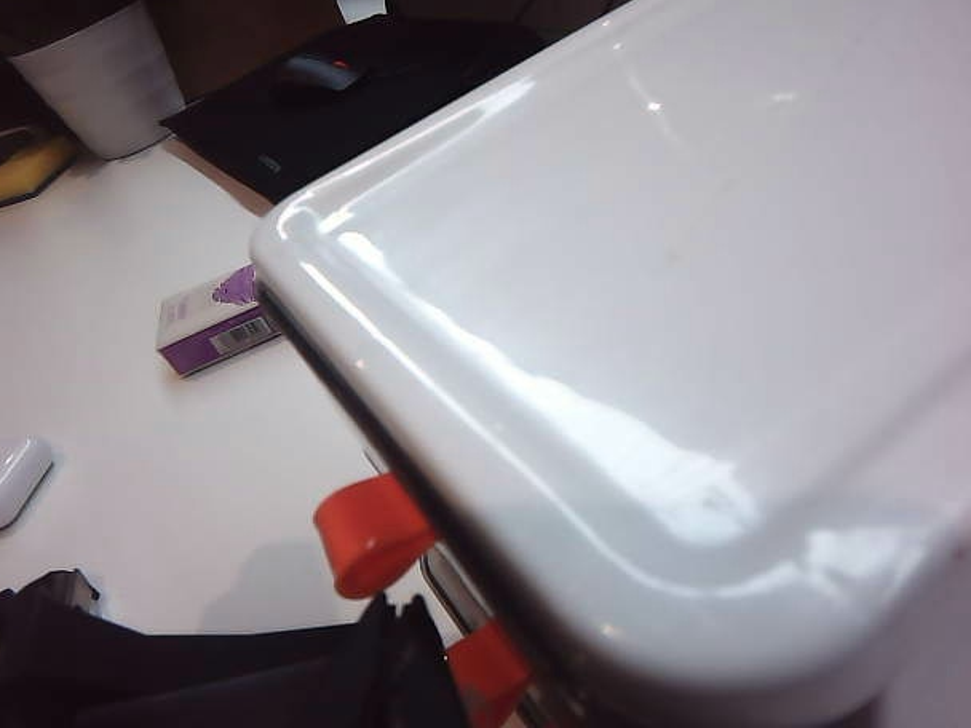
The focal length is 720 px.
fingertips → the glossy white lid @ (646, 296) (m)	0.05
